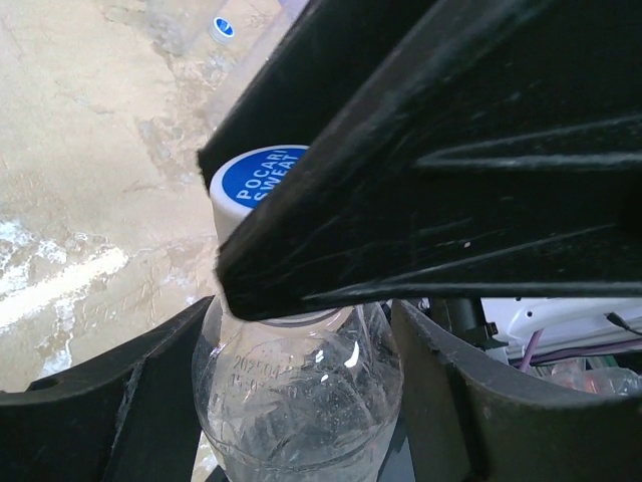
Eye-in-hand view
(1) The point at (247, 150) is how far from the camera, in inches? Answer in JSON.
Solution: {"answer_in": 3.4}
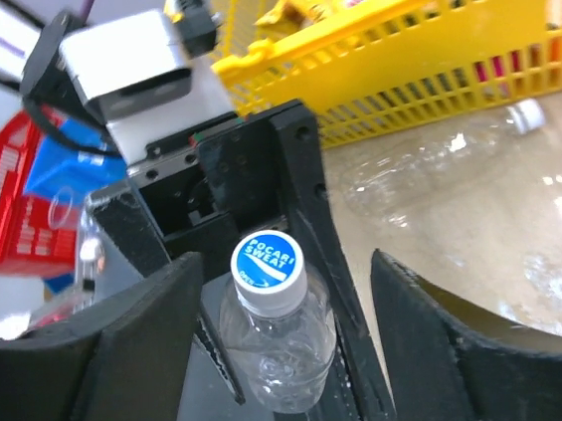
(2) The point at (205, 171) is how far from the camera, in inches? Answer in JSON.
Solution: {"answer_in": 7.8}
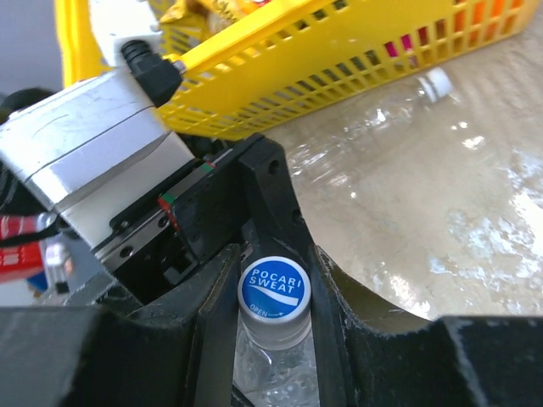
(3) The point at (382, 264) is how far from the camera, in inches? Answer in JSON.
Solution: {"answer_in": 15.7}
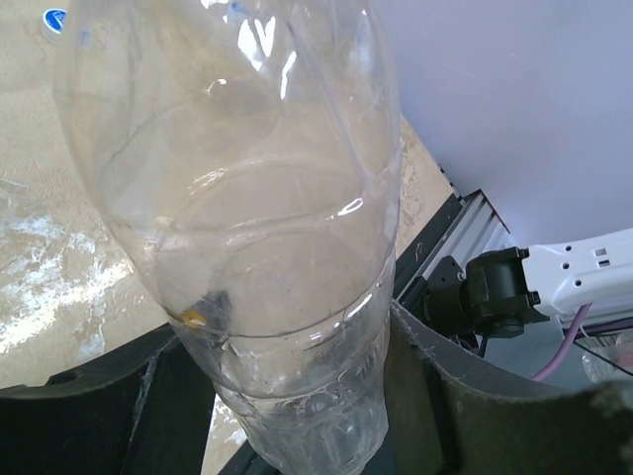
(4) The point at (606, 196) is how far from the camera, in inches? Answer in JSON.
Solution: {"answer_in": 22.8}
